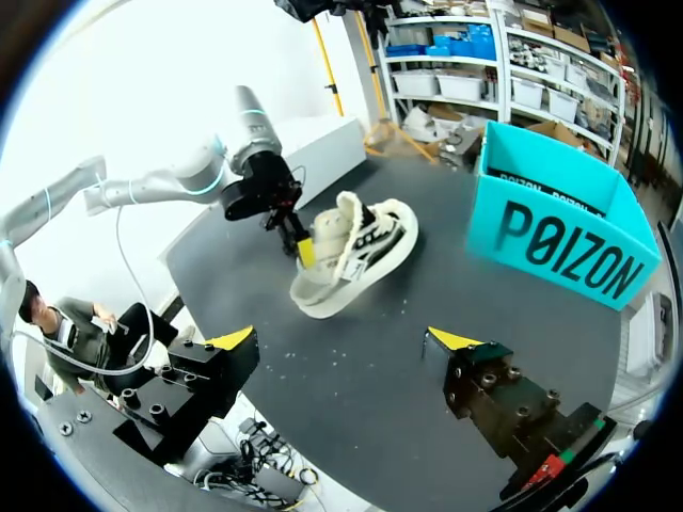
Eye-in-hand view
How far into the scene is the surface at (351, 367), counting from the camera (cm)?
It's roughly 28.1 centimeters from the lens.
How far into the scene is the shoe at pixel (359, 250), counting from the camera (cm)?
It's roughly 32.7 centimeters from the lens.
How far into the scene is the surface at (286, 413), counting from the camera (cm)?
It's roughly 25.0 centimeters from the lens.
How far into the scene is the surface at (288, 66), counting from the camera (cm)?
It's roughly 133.6 centimeters from the lens.
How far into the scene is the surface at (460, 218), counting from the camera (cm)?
It's roughly 41.1 centimeters from the lens.
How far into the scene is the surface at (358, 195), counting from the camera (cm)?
It's roughly 53.9 centimeters from the lens.
